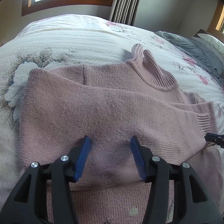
Q: how far apart the surface at x=104, y=151 and the surface at x=139, y=95
Round it.
A: They're about 10 centimeters apart.
Q: How far into the scene is the white floral bedspread at x=58, y=45, counting from the camera? Round it.
A: It's 21 centimeters away.
Q: Figure out the depth difference between the surface at x=112, y=103 and the closer surface at x=47, y=120
Round it.
A: 4 centimeters farther.
Q: What's the depth to the surface at x=28, y=71? Round it.
A: 14 centimeters, roughly.
Q: Estimate the distance that separates the white floral bedspread at x=58, y=45 and the pink knit sweater at x=109, y=110. Round it.
A: That's roughly 23 centimeters.
Q: how far apart the surface at x=47, y=120 and the surface at x=112, y=103
Round it.
A: Around 8 centimeters.
